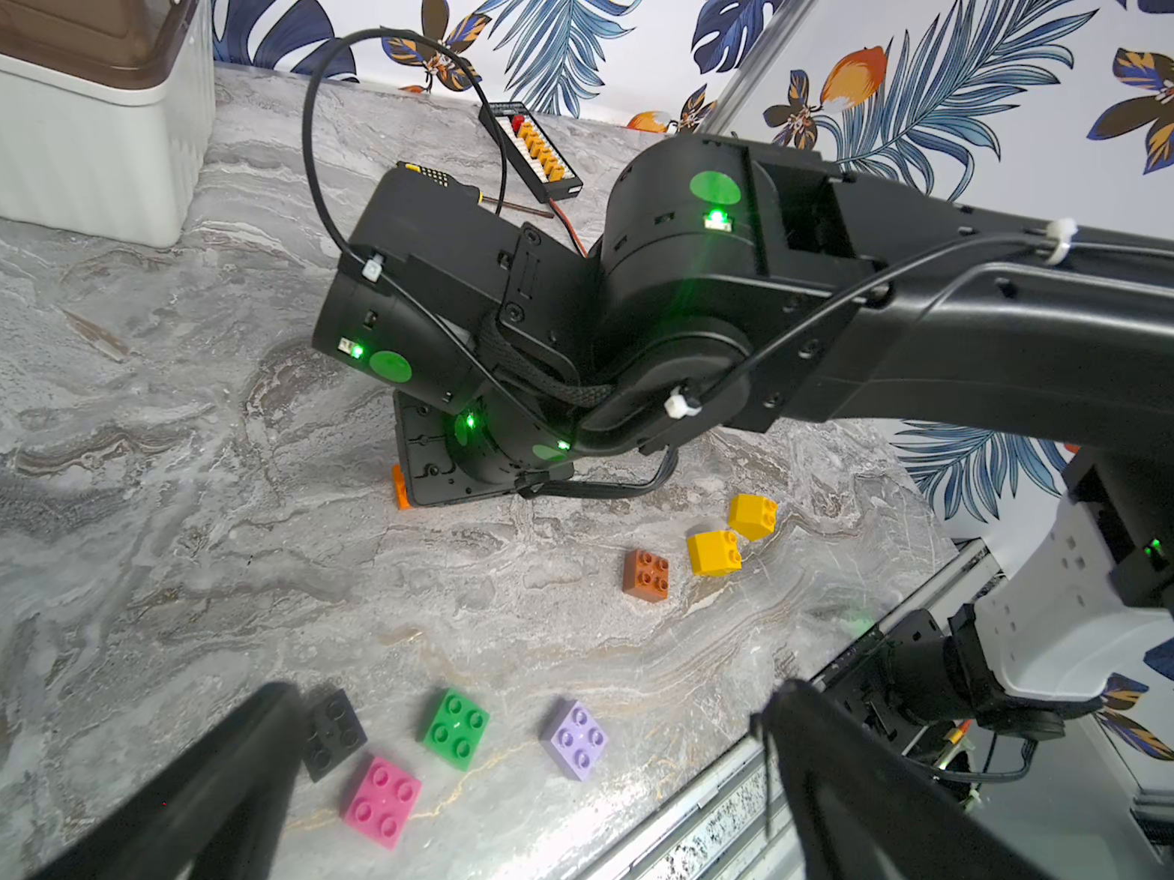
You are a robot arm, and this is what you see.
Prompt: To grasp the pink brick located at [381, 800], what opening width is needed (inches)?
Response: 1.3 in

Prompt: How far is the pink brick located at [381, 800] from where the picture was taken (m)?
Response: 0.280 m

